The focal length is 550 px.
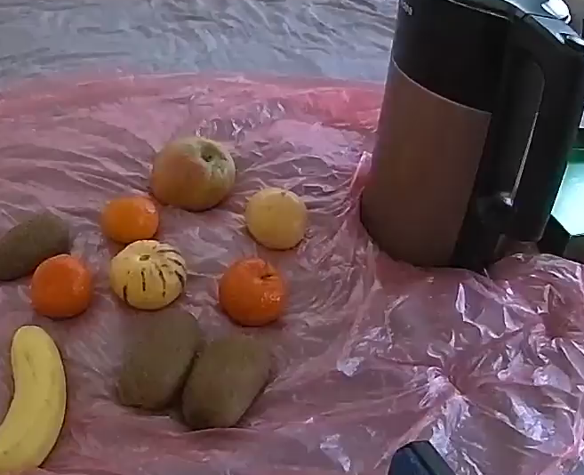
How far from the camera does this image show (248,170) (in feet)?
1.69

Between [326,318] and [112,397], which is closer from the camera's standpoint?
[112,397]

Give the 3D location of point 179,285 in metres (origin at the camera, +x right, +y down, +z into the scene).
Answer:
(-0.078, 0.034, 0.372)

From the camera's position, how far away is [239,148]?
53.7 cm

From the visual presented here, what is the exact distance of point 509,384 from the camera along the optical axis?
1.103ft

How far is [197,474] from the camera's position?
259 millimetres

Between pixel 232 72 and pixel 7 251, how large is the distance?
0.40 meters

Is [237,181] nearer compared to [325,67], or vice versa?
[237,181]

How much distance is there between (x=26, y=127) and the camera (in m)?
0.54

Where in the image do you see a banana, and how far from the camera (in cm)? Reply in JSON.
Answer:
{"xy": [20, 407], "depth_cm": 26.8}

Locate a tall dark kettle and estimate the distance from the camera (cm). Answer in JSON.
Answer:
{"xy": [474, 116], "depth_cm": 36.7}

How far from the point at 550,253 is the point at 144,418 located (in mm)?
370

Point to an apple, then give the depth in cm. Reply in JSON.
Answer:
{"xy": [194, 171], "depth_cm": 45.5}

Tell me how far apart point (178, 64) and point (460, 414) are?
60.5 cm

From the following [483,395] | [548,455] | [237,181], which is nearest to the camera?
[548,455]

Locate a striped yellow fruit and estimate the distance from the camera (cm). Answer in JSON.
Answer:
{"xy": [147, 273], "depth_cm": 35.6}

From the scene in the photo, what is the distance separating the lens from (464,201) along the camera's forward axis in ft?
1.36

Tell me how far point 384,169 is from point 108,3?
2.894ft

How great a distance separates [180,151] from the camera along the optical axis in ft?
1.51

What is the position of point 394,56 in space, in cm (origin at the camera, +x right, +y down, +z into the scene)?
(8.4, -13.9, 40.5)

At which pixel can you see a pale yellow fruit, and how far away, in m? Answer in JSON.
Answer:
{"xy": [276, 218], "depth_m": 0.432}

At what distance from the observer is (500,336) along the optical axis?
370 mm
